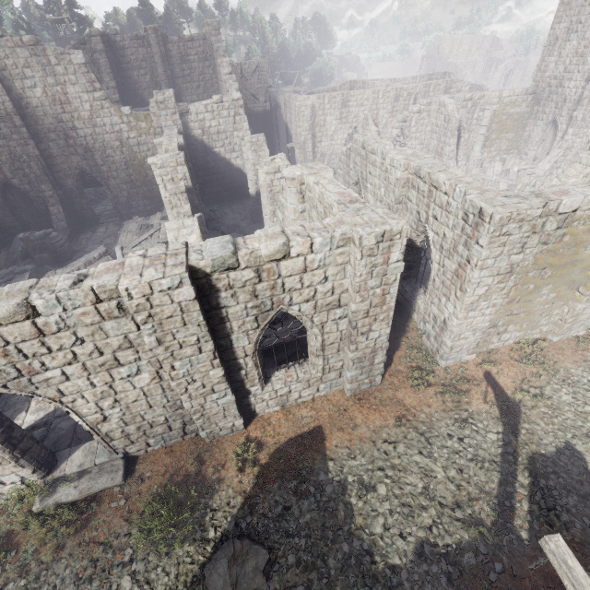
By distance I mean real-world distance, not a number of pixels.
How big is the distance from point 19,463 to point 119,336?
5.27 m

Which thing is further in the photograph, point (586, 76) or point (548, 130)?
point (548, 130)

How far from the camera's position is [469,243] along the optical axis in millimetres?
8414

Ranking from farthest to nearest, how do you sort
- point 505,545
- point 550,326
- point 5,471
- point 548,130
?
point 548,130, point 550,326, point 5,471, point 505,545

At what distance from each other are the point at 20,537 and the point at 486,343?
1571cm

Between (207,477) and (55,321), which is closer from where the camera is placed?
(55,321)

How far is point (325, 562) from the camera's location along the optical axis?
23.0ft

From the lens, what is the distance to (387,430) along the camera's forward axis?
9.40m

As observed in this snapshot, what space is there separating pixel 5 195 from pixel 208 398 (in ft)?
79.3

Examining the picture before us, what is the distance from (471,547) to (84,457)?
1091 cm

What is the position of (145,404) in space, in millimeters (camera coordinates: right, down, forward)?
(-4162, 3035, 8195)

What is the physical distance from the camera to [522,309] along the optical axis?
1035 cm

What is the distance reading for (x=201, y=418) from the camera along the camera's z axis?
8.77 m

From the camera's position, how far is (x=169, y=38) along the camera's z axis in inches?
992

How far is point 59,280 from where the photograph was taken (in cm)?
576

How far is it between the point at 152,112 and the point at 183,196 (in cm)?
1090

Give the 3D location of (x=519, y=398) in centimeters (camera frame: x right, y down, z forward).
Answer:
(744, 344, 978)

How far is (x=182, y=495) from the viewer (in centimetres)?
843

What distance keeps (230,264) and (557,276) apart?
409 inches

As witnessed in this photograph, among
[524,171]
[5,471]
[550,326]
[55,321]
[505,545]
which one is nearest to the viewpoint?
[55,321]

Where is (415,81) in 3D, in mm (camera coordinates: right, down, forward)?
(14286, -25343, 35031)

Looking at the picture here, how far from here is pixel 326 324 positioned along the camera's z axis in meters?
8.43

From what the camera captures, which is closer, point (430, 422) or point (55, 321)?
point (55, 321)
